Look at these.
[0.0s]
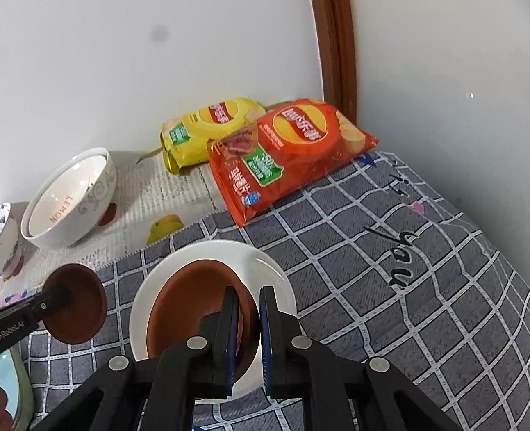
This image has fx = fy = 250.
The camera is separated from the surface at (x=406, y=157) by 42 centimeters.
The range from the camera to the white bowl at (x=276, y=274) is 17 centimeters.
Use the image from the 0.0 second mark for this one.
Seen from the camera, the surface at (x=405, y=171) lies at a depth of 34 centimeters.
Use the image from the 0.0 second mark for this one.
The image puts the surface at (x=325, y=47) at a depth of 41 centimeters.
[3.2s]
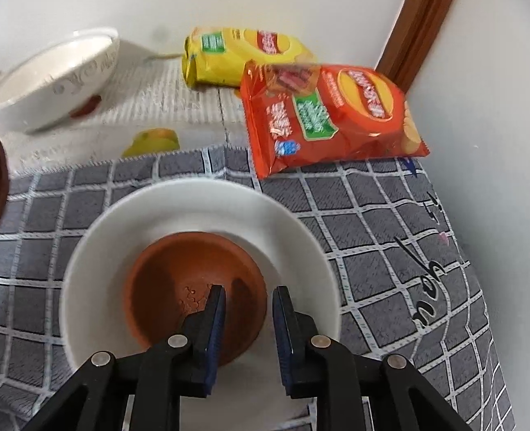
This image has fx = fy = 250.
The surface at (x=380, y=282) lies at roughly 17 centimeters from the camera.
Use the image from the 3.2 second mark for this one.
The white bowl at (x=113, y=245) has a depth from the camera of 10 centimeters.
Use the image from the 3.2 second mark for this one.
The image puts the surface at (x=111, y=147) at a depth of 19 centimeters.
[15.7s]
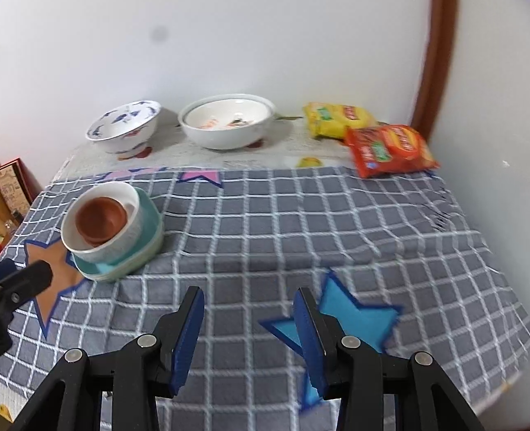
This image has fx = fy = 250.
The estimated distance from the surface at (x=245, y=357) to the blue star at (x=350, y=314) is 13 centimeters.
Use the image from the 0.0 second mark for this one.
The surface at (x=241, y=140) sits 27 centimeters from the camera.
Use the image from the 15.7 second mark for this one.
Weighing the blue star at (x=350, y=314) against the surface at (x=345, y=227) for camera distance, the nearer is the blue star at (x=350, y=314).
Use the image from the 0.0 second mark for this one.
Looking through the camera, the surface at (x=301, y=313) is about 20 centimeters away.
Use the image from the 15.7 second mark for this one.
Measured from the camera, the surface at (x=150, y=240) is 30 centimeters away.
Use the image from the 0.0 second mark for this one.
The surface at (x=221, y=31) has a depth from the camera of 35 centimeters.
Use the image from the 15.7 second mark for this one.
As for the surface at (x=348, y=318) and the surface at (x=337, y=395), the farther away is the surface at (x=348, y=318).
